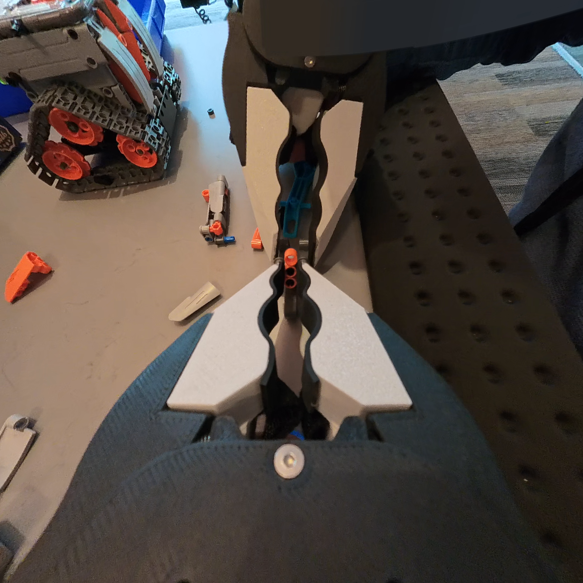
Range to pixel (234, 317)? around 9 cm
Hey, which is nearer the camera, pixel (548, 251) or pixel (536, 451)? pixel (536, 451)
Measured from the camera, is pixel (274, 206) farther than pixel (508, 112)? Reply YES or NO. NO
